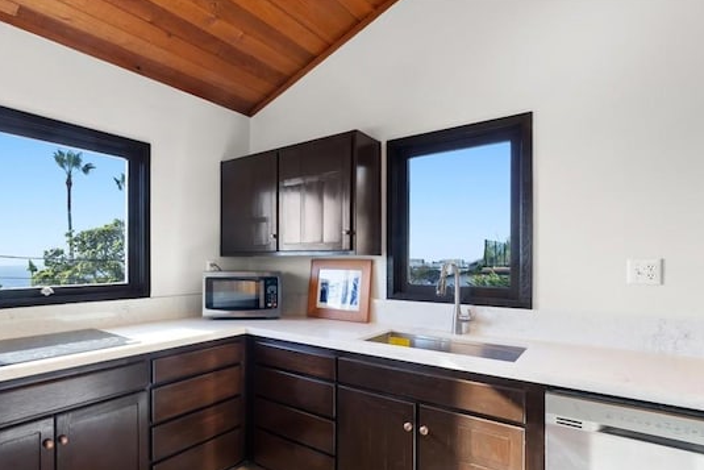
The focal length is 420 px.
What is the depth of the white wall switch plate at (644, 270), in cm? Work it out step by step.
Opposite edges: (626, 271), (662, 271)
Real size ≈ 14.9 cm
Size in pixels = 662 - 626 = 36 px
Distance from the camera = focal length · real size / size in pixels = 420 · 14.9 / 36 = 173.8 cm
